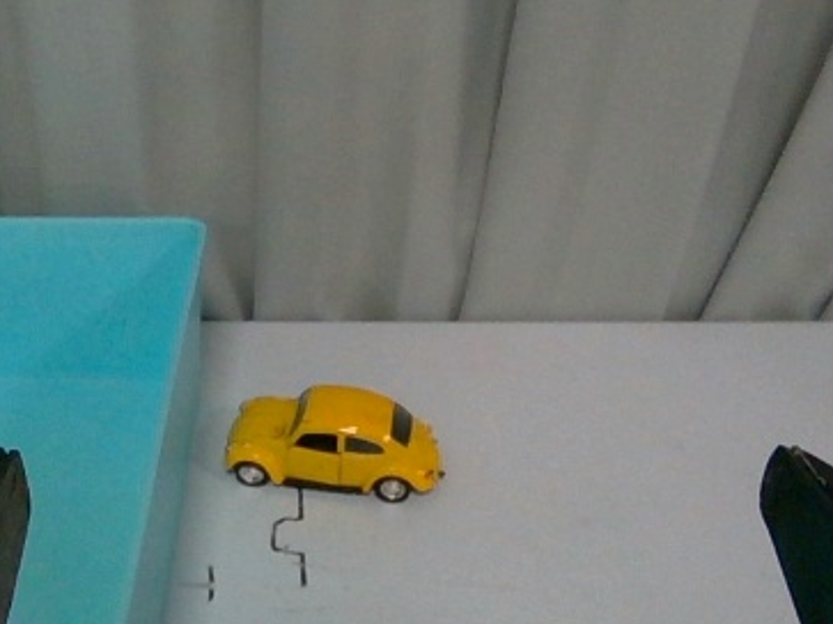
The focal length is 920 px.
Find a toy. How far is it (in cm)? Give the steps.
Pixel: (338, 439)
Endpoints: (233, 428), (439, 452)
Span in the image = √((439 - 233)² + (452 - 428)²) = 207 px
Physical span ≈ 10.1 cm
Distance = focal length · physical span / span in the image = 920 · 10.1 / 207 = 44.9 cm
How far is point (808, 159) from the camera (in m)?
0.50
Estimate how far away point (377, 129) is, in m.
0.50
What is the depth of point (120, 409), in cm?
49.4
